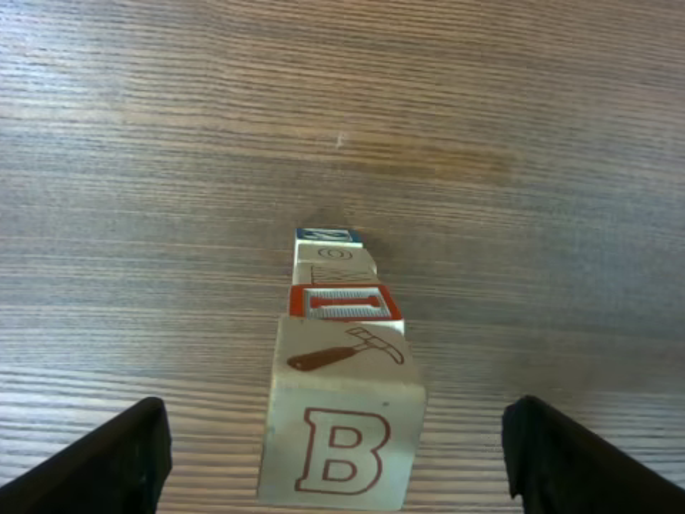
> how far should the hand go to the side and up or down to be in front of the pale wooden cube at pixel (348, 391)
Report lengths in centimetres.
0.2 cm right and 1.0 cm up.
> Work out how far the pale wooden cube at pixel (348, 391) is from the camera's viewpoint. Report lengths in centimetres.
Looks like 8.8 cm.
